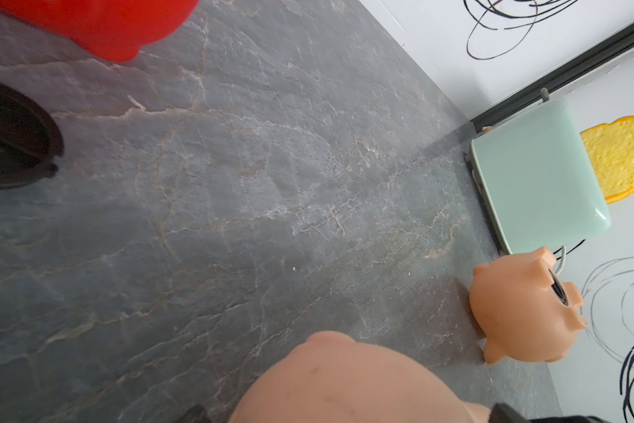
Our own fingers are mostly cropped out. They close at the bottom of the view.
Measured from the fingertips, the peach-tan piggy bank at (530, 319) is 28 cm away.
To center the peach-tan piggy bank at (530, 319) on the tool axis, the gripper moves 19 cm right and 11 cm down.
